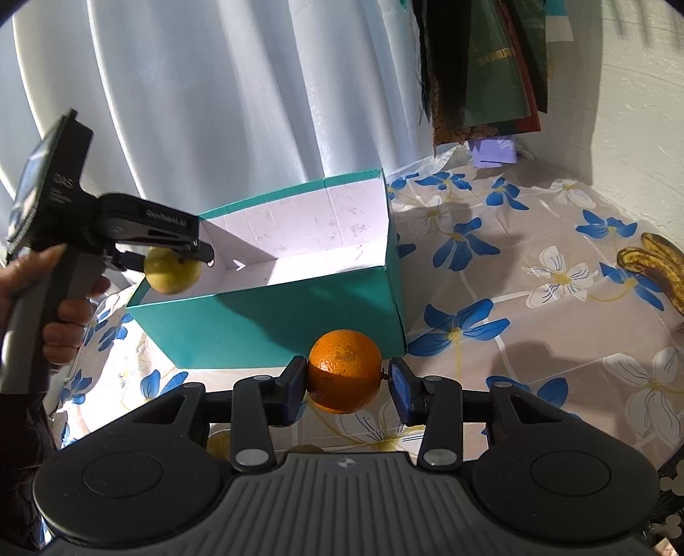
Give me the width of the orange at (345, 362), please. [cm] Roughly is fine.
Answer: 3 centimetres
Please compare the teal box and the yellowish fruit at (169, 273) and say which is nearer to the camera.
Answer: The yellowish fruit
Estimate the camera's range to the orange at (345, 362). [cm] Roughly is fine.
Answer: 13 centimetres
